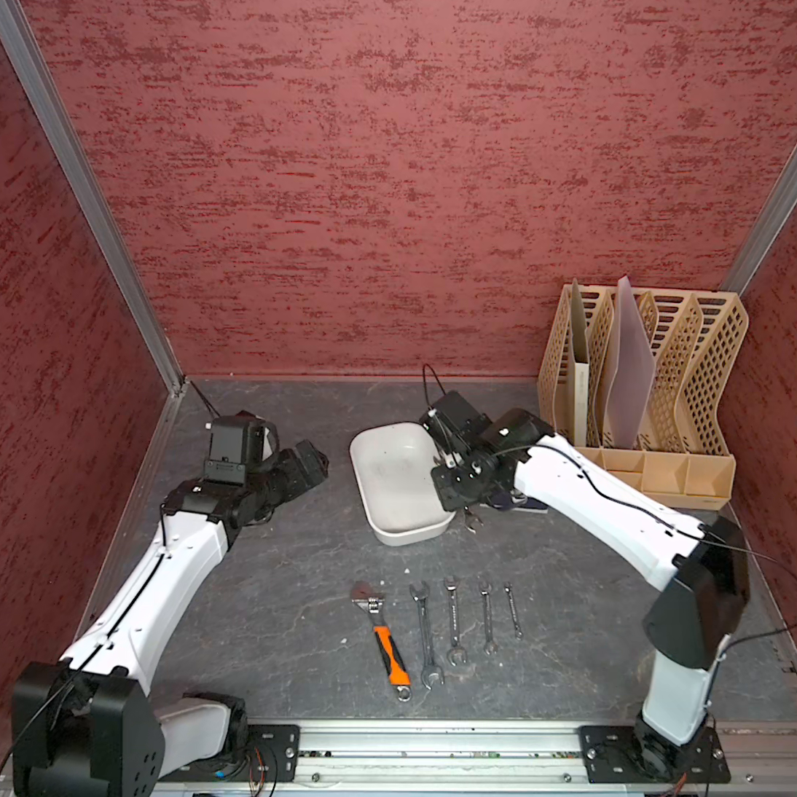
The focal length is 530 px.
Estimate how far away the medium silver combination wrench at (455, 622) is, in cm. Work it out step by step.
Actual span: about 13.6 cm
Endpoints: (453, 580), (457, 665)
Span in pixels = sqrt((457 - 453)^2 + (665 - 580)^2) = 85 px
Depth = focal length * actual span / span in pixels = 530 * 13.6 / 85 = 84.8 cm
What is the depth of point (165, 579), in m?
0.49
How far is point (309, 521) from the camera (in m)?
1.00
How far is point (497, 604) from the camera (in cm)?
89.8
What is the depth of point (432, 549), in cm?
96.5
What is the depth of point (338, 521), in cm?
100.2
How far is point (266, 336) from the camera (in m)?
1.18
